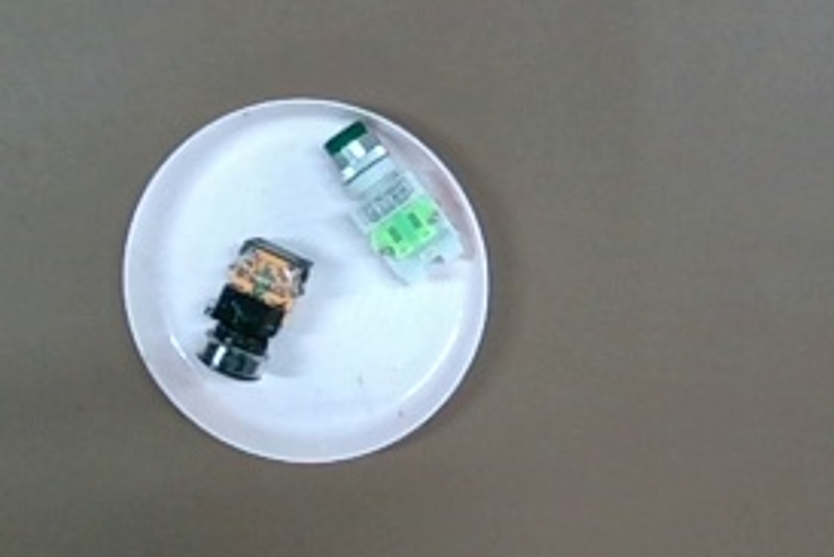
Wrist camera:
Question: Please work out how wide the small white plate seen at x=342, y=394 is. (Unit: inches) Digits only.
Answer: 7.3

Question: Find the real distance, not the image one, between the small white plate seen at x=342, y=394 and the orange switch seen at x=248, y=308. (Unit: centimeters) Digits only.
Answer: 7.0

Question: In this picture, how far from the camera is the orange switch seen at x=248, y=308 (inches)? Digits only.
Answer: 23.0

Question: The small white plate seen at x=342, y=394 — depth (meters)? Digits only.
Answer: 0.615

